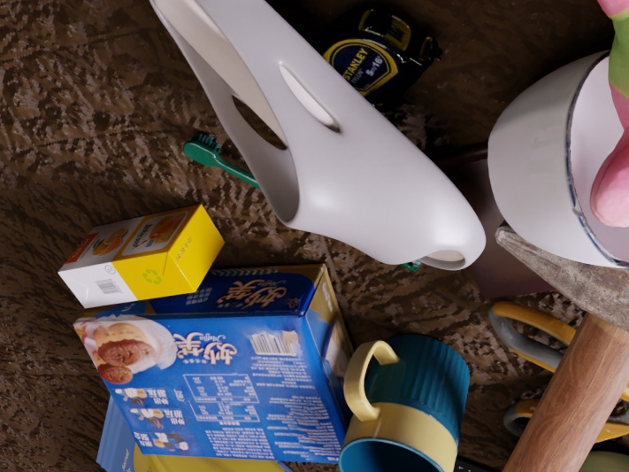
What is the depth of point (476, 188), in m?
0.523
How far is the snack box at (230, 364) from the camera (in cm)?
67.1
